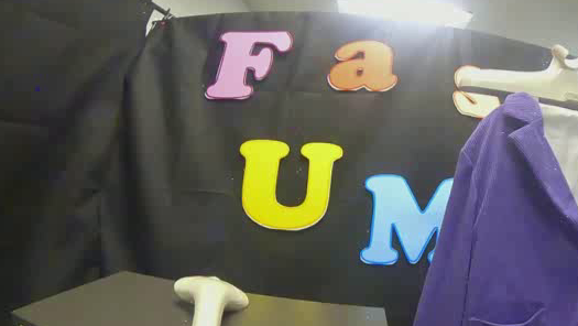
Find the distance between the point at column 312, row 93 and the camera. Use a full sentence.
Answer: The distance from the camera to the point at column 312, row 93 comes out to 1.21 meters.
Would you say the point at column 209, row 192 sits under 0.6 meters away from the camera?
Answer: No.
how far away is the point at column 571, row 15 from the camera in this shot
Use a full sentence.
Answer: The distance from the camera to the point at column 571, row 15 is 2.31 meters.
Compared to the point at column 351, row 268, how much farther from the lens is the point at column 167, row 98? Use a full sentence.
Answer: From the camera, the point at column 167, row 98 is more distant than the point at column 351, row 268 by 0.20 meters.
Could you check which is nearer to the camera, the point at column 284, row 93 or the point at column 483, row 23? Use a full sentence.
Answer: Of the point at column 284, row 93 and the point at column 483, row 23, the one in front from the camera's view is the point at column 284, row 93.
In three-dimensional space, how far apart are the point at column 167, row 98 and the point at column 483, row 23? Use a full sentence.
Answer: Between the point at column 167, row 98 and the point at column 483, row 23, the distance is 3.11 meters.
